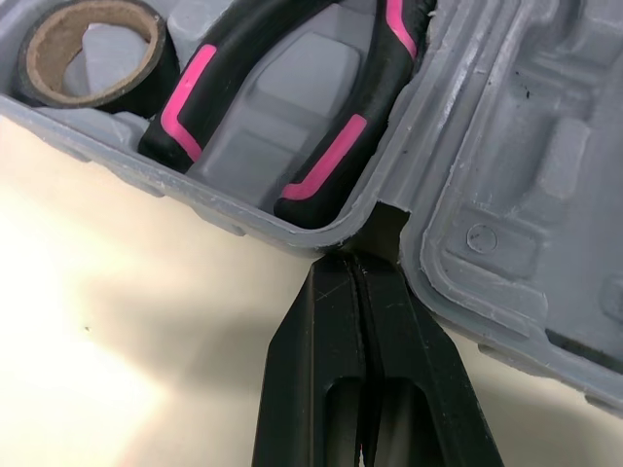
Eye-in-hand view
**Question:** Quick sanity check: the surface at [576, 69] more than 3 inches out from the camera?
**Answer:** yes

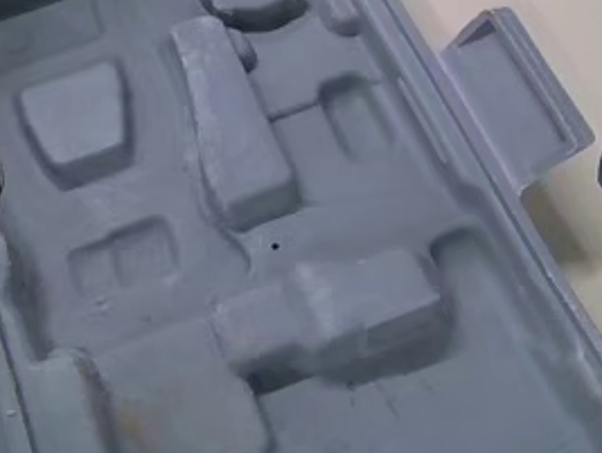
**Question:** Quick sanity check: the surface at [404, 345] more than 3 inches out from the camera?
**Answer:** yes

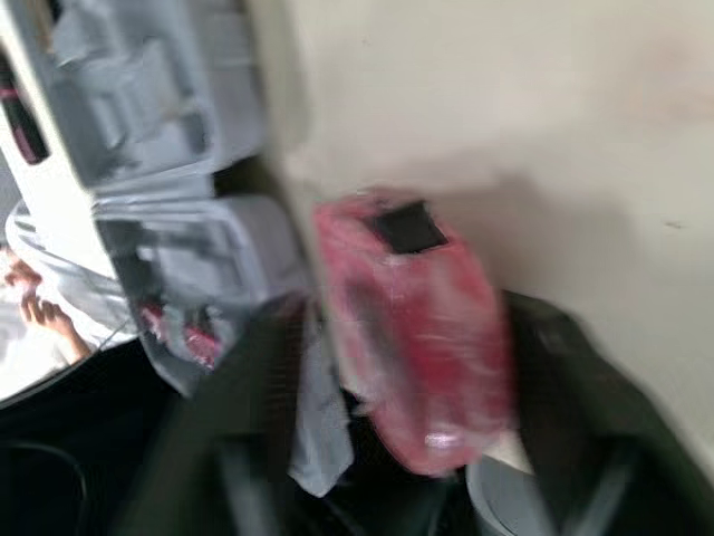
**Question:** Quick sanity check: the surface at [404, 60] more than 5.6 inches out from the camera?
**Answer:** no

